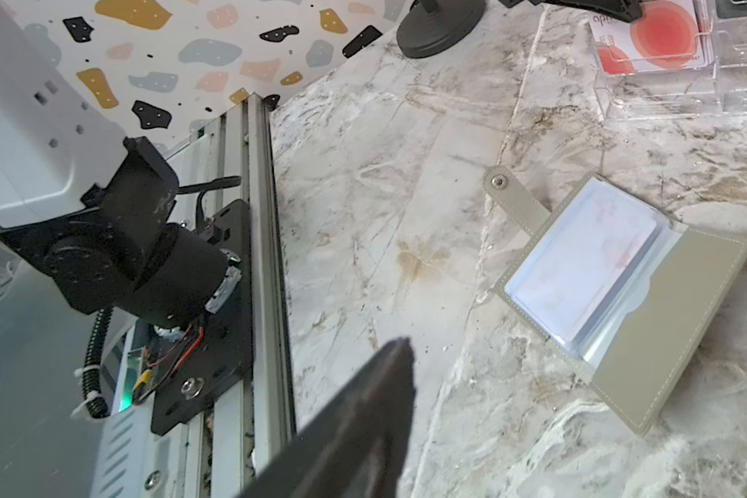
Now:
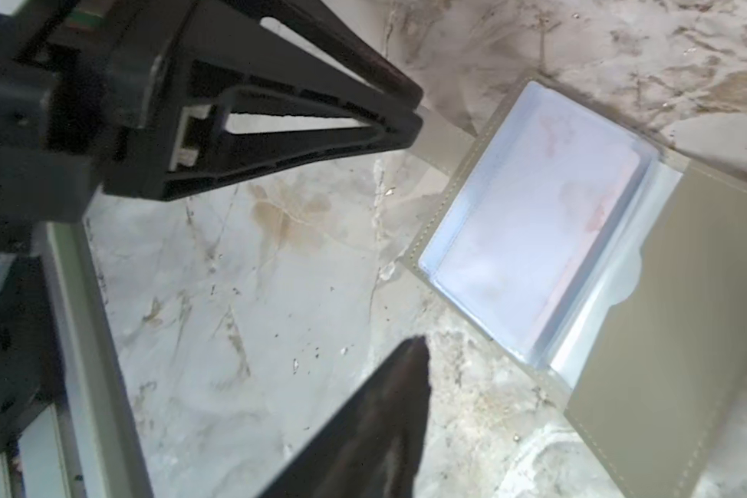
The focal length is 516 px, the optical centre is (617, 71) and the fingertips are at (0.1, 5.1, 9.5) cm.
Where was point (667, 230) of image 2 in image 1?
[668, 266]
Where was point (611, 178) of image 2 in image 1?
[636, 235]
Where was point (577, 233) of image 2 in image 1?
[610, 269]
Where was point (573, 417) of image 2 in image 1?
[595, 387]
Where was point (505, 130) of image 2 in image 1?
[570, 208]
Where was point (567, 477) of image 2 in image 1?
[586, 435]
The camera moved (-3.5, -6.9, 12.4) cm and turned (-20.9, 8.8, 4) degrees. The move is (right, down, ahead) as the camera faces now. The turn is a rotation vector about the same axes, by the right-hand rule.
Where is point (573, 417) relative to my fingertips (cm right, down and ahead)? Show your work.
In image 1: (595, 387)
Lens distortion: small
Corrected for the turn = (595, 387) rotated by (20.9, -8.8, -4) degrees = (536, 173)
Disparity in y = 173 - 417 = -244 px
Pixels from centre = 173 - 71 = 102 px
Depth = (focal length × move down - pixels from centre × move ahead) / disparity = (516 × (-6.9) - 102 × 12.4) / (-244) = (-3560.4 - 1264.8) / (-244) = -4825.2 / (-244) = 19.8 cm
Right of the camera ≈ -1.7 cm
Down from the camera ≈ 12.4 cm
Offset = (right, down, depth) - fingertips = (-1.7, 12.4, 19.8) - (0.1, 5.1, 9.5) = (-1.8, 7.3, 10.3) cm
Is that point where the fingertips would close? no
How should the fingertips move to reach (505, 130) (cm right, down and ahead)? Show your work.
In image 1: (570, 208)
Lens distortion: small, but non-square pixels can throw off triangulation
Depth by eye ≈ 24.9 cm
Right of the camera = (x - centre x) × depth / focal length = (505 - 617) × 24.9 / 516 = -5.4 cm
Down from the camera = (y - centre y) × depth / focal length = (130 - 71) × 24.9 / 516 = 2.8 cm
Offset = (right, down, depth) - fingertips = (-5.4, 2.8, 24.9) - (0.1, 5.1, 9.5) = (-5.5, -2.3, 15.4) cm
Is that point where the fingertips would close? no
